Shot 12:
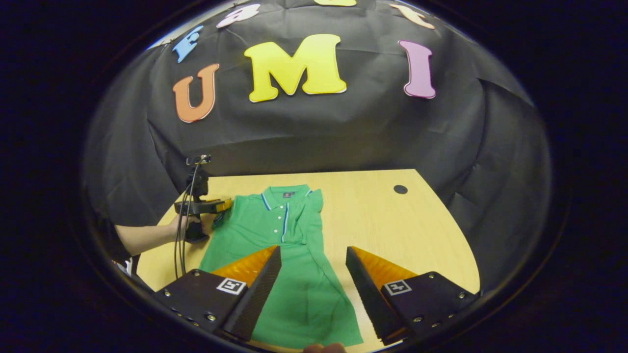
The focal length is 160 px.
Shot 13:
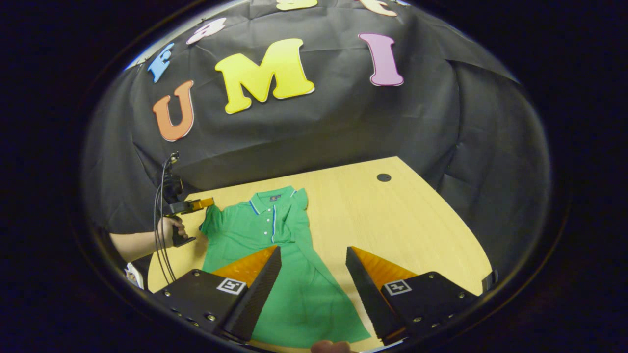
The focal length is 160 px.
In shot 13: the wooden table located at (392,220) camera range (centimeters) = 36.8
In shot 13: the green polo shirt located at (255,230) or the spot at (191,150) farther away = spot at (191,150)
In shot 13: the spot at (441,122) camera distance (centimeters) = 50.8
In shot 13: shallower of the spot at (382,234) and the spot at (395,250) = spot at (395,250)
